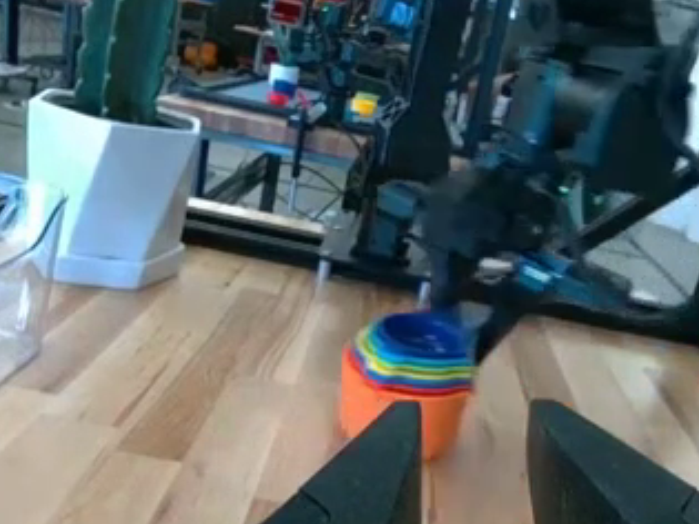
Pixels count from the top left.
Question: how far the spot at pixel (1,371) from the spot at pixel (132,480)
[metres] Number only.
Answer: 0.142

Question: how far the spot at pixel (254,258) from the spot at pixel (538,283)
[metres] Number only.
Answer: 0.394

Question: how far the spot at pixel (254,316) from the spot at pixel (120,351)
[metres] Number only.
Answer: 0.129

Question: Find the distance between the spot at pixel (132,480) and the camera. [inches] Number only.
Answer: 15.2

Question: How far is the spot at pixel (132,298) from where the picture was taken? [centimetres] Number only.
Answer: 61.5

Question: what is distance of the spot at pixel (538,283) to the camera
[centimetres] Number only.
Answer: 44.5

